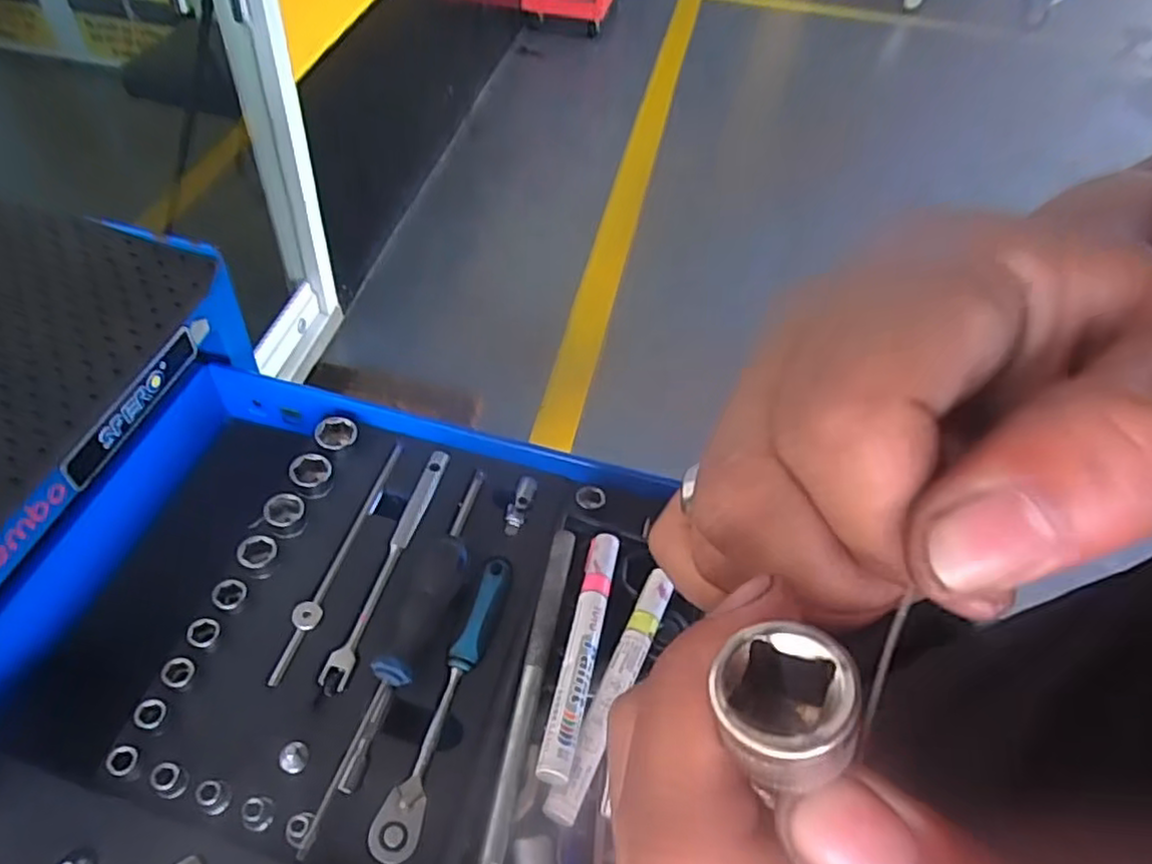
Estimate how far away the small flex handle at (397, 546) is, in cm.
45.6
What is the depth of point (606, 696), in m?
0.341
